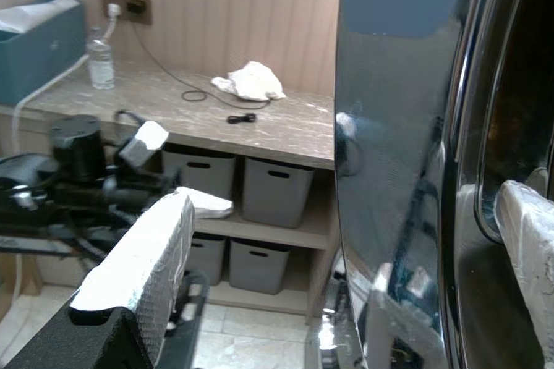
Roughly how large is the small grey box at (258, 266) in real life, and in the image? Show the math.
Real size ≈ 23.5 cm
Opposite edges: (230, 262), (284, 271)
Apparent size = √((284 − 230)² + (271 − 262)²) = 55 px
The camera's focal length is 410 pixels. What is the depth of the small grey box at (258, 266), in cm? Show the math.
Depth = focal length × real size / apparent size = 410 × 23.5 / 55 = 175.2 cm
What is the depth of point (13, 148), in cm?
124.2
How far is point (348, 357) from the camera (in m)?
1.12
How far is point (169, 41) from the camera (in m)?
1.56
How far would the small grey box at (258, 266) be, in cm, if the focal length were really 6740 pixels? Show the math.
Depth = focal length × real size / apparent size = 6740 × 23.5 / 55 = 2879.8 cm
